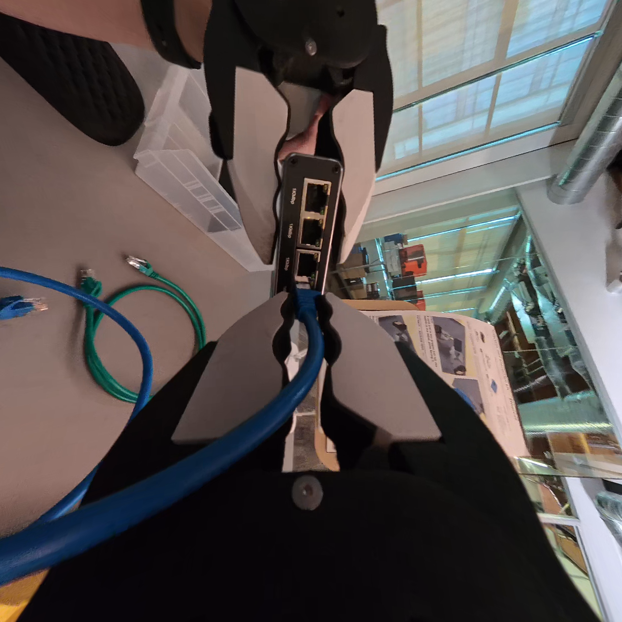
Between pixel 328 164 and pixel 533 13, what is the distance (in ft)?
11.189

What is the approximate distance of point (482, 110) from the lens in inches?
104.59

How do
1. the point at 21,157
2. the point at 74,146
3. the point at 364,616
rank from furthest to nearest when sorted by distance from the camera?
the point at 74,146, the point at 21,157, the point at 364,616

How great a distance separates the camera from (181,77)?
37.9 cm

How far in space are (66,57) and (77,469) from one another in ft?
1.348

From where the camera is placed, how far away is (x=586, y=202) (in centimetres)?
264.2

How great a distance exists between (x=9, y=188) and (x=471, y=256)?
5.717 metres

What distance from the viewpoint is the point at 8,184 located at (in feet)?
0.747

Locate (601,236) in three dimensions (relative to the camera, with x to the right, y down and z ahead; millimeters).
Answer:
(2768, -714, 2484)

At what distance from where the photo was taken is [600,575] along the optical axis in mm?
2528

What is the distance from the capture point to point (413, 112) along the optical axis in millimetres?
2674

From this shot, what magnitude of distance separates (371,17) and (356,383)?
0.590 feet

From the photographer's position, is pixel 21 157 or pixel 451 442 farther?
pixel 21 157

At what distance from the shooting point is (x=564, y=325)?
3.005m

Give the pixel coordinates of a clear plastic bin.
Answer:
(188, 188)

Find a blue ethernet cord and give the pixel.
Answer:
[311,339]

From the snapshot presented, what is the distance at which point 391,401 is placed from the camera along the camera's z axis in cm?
7.3

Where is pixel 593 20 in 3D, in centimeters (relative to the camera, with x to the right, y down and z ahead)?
(223.3, -230.0, 206.7)

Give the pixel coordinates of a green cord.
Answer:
(97, 367)

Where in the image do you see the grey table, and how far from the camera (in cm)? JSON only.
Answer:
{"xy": [67, 218], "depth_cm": 26.5}

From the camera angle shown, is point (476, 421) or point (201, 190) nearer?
point (476, 421)
